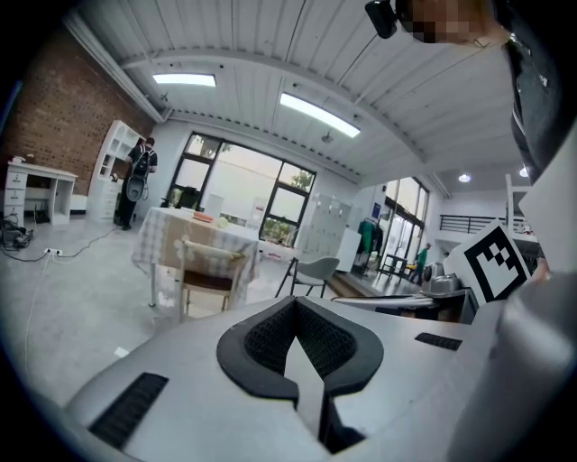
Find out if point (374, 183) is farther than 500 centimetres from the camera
No.

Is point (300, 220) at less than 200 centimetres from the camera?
No.

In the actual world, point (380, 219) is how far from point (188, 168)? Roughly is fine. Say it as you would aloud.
Five hundred eighty-two centimetres.

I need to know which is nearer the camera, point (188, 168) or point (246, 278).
Point (246, 278).

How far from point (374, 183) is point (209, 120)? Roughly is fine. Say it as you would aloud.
Four hundred thirty-seven centimetres.

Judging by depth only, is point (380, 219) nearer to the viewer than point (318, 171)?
No.

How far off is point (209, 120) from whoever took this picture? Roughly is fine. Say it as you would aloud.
Two hundred forty-five centimetres.

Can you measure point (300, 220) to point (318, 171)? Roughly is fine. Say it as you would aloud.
One hundred thirty-eight centimetres.

